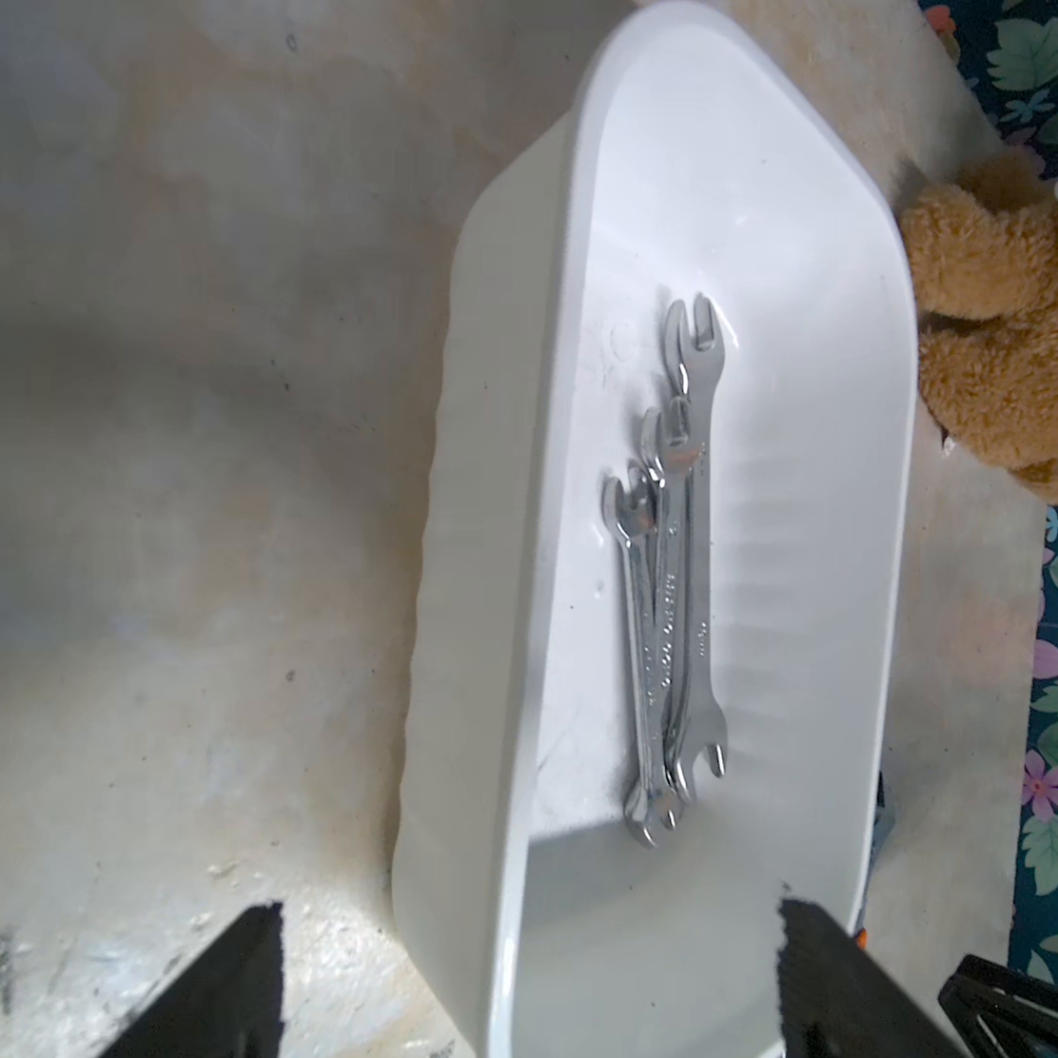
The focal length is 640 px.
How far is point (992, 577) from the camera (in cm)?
50.8
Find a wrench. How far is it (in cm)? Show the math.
Pixel: (653, 806)
Opposite edges: (628, 486), (655, 846)
Span in the image = √((655 − 628)² + (846 − 486)²) = 361 px
Real span ≈ 12.2 cm
Depth = focal length × real span ÷ span in the image = 640 × 12.2 ÷ 361 = 21.6 cm
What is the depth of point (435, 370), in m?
0.17
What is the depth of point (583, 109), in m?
0.12
